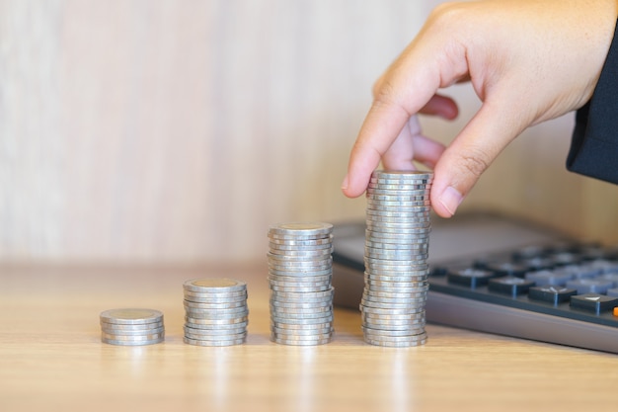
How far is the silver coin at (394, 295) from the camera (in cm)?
63.0
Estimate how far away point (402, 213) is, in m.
0.633
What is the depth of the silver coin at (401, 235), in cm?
63.2
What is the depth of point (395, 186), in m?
0.632
